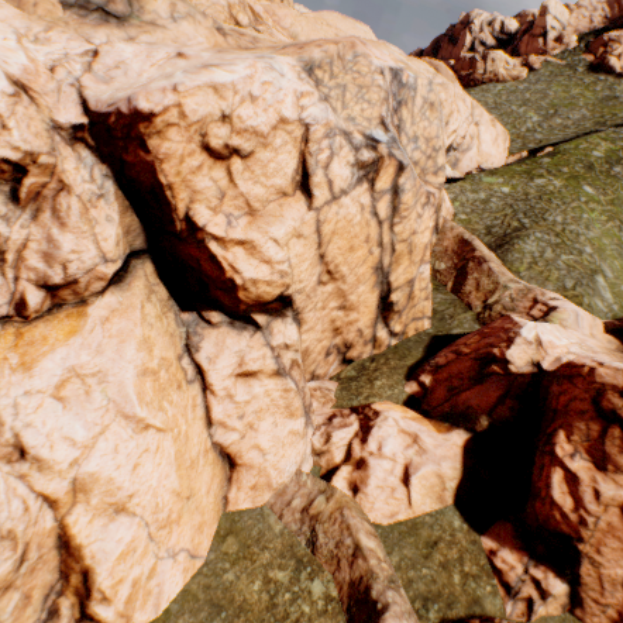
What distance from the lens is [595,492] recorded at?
15.8 metres

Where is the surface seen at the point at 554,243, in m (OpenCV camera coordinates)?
(17.98, -5.10, 33.36)

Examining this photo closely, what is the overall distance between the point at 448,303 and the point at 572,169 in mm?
22986

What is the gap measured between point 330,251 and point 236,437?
8668 mm

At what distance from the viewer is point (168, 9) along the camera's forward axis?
22279 millimetres

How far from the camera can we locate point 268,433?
60.6 feet

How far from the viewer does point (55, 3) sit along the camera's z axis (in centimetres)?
2043

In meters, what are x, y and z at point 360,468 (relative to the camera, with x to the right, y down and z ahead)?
(2.01, 6.50, 18.95)

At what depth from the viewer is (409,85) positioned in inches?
868

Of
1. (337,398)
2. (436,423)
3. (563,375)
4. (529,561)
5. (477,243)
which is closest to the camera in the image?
(529,561)

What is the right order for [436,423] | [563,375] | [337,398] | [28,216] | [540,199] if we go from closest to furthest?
[28,216], [563,375], [436,423], [337,398], [540,199]

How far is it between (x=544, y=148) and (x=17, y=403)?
50008 millimetres

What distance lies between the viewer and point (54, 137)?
1541 centimetres

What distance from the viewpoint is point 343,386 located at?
2368 centimetres

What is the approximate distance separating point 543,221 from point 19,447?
3620 centimetres

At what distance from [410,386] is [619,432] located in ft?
30.3

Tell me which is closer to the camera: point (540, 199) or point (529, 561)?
point (529, 561)

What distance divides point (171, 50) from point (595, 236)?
32378 mm

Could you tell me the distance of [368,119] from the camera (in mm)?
19774

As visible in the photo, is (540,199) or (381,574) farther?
(540,199)

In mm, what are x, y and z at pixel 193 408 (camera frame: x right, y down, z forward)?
(-4593, 3739, 17666)

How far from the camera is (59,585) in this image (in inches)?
521
